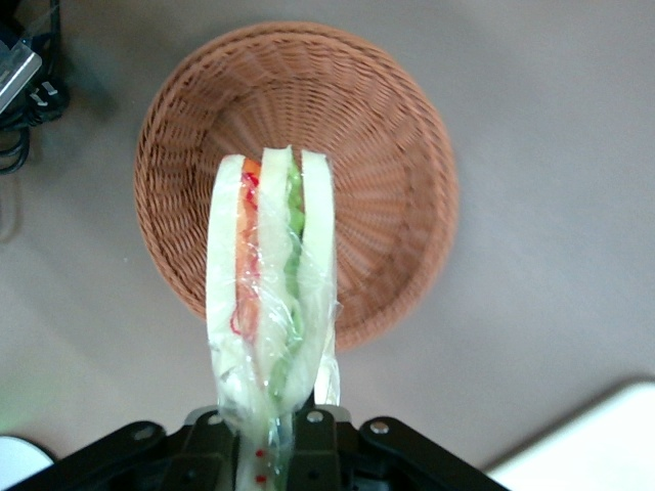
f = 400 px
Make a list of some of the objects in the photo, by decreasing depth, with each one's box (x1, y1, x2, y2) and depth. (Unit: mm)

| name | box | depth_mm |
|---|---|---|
| white rectangular object | [489, 382, 655, 491] | 418 |
| brown wicker basket | [134, 23, 457, 349] | 358 |

